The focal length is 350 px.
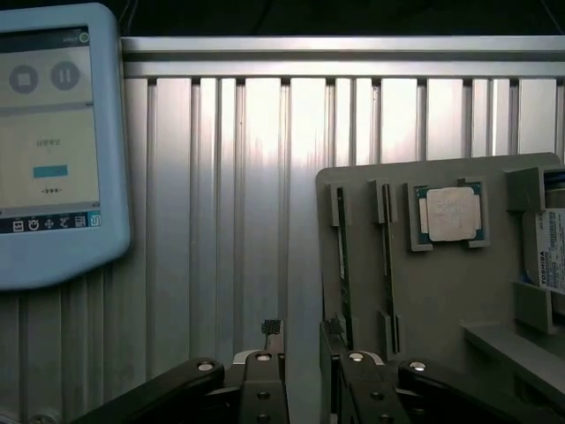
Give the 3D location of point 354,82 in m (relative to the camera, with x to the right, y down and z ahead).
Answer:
(0.064, -0.118, 0.305)

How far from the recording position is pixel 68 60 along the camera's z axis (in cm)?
28.0

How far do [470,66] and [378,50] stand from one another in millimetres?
81

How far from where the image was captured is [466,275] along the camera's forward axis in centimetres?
29.3

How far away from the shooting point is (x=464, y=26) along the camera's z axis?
1.07 m

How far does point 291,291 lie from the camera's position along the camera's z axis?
0.30 m

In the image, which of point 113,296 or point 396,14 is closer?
point 113,296

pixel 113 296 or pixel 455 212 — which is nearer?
pixel 455 212

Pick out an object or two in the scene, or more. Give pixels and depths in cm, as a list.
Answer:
- CPU (450, 214): 28.0 cm
- twin stick (387, 257): 28.5 cm
- slatted table (221, 221): 30.6 cm
- grey holder (440, 306): 29.3 cm

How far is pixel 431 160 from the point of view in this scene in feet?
0.98

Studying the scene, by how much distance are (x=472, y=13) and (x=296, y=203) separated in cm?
115.1

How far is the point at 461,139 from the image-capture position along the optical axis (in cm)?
30.0

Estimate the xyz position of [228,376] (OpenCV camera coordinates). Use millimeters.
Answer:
(-16, 48, 104)

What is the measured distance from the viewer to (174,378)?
3.65 inches

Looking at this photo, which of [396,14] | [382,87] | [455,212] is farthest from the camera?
[396,14]

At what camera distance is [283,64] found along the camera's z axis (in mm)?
305

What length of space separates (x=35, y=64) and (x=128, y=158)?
0.10 meters

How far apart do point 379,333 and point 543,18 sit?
1.30 m
